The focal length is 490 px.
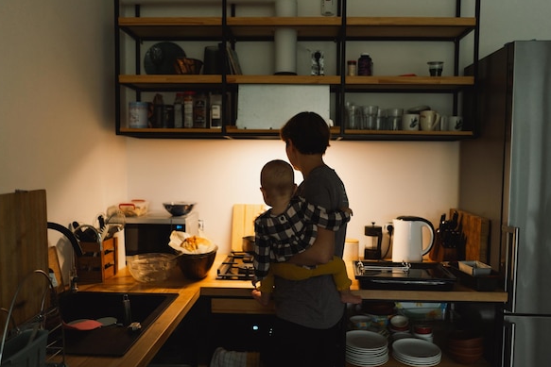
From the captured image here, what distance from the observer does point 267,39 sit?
9.68 feet

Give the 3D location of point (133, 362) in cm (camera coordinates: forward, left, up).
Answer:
(152, 44, -55)

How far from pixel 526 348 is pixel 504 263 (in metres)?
0.41

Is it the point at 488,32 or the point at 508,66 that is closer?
the point at 508,66

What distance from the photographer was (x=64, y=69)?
230cm

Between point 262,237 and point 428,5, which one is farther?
point 428,5

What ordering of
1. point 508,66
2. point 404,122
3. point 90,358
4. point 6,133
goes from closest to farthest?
point 90,358 → point 6,133 → point 508,66 → point 404,122

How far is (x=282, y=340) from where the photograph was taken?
6.44ft

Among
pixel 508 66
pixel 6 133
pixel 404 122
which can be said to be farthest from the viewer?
pixel 404 122

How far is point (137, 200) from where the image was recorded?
2.99 meters

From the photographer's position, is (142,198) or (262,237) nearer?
(262,237)

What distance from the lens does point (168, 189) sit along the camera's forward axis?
3.08 metres

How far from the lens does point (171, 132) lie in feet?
8.87

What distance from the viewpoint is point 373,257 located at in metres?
2.85

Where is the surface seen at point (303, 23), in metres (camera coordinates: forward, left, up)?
(2.59, -0.15, 0.85)

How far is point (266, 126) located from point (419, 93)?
99cm

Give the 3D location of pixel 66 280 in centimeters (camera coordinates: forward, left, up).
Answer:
(238, 101, -47)

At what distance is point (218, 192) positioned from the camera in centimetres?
306

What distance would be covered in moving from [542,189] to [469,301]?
62 cm

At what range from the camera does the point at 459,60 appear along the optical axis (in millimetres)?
2916

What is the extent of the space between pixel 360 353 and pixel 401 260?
2.01 feet

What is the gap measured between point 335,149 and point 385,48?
0.67 m

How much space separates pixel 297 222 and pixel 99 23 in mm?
1671
